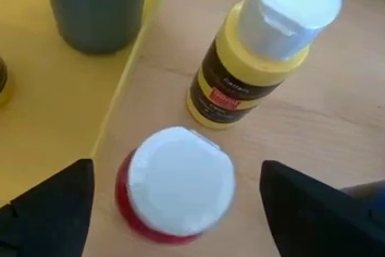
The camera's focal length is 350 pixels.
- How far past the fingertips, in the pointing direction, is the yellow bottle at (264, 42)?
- 2 cm.
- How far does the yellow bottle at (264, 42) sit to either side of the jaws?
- Right by 3 cm.
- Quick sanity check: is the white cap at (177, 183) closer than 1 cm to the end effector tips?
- No.
